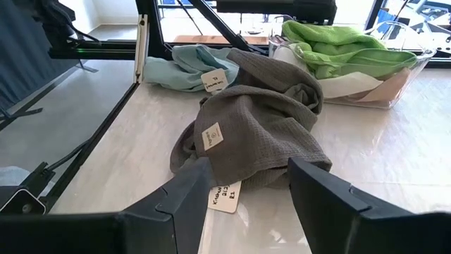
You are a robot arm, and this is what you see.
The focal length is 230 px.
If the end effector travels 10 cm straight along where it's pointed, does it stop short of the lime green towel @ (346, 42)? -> yes
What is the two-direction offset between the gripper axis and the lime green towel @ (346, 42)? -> 19.4 cm right and 5.6 cm up
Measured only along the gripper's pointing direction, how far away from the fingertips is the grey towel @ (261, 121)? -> 16.5 cm
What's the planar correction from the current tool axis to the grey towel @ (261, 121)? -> 2.7 cm right and 3.3 cm down
